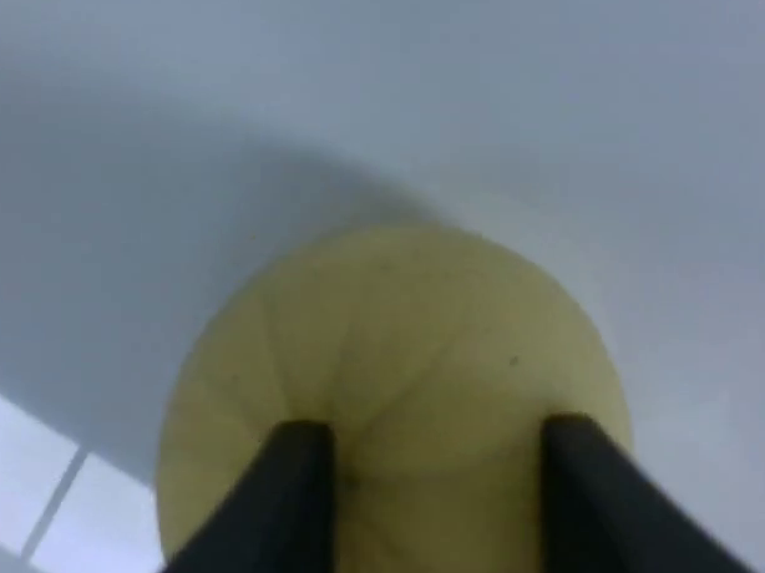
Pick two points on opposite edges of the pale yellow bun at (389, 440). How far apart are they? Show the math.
Real size ≈ 3.7 cm
Edges: (339, 555), (479, 238)
Apparent size = sqrt((479 - 339)^2 + (555 - 238)^2) = 347 px
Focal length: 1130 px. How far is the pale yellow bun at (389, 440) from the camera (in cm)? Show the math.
Depth = focal length * real size / apparent size = 1130 * 3.7 / 347 = 12.0 cm
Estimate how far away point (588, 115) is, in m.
0.141
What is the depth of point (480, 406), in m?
0.112
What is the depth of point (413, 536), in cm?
11.0
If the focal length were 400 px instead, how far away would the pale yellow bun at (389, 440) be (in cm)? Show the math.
Depth = focal length * real size / apparent size = 400 * 3.7 / 347 = 4.3 cm
